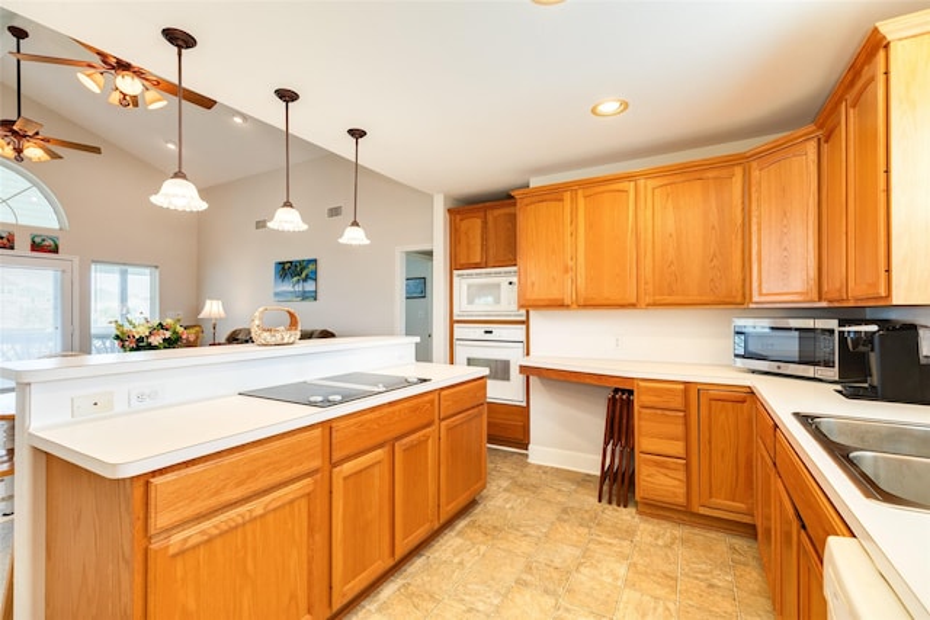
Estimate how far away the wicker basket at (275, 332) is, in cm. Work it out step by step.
Opposite edges: (249, 328), (301, 327)
Physical size ≈ 28.0 cm
Size in the image = √((301 - 249)² + (328 - 327)²) = 52 px
Focal length ≈ 400 px
Distance = focal length × physical size / size in the image = 400 × 28.0 / 52 = 215.4 cm
